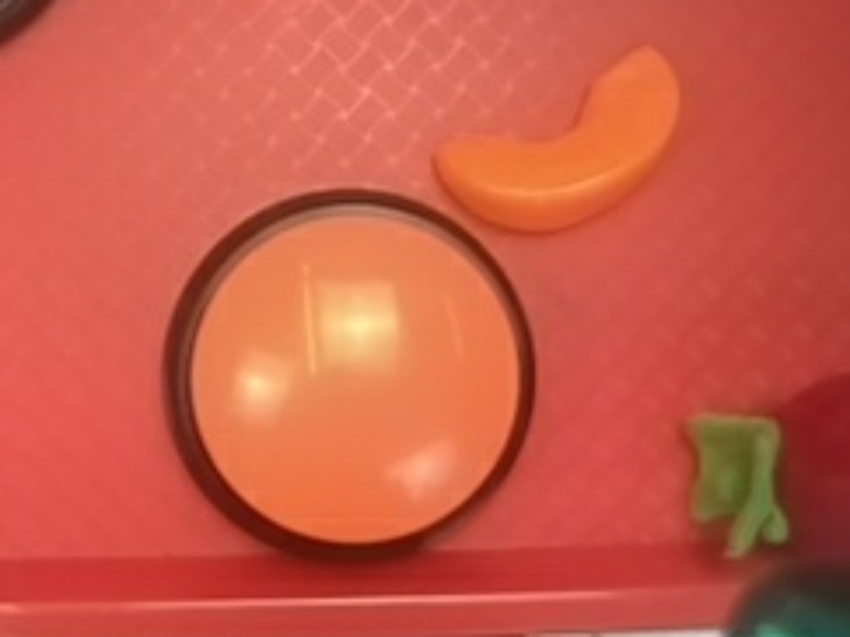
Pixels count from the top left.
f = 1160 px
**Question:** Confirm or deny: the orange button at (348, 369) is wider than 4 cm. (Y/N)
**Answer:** Y.

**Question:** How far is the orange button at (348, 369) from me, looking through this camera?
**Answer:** 24.2 cm.

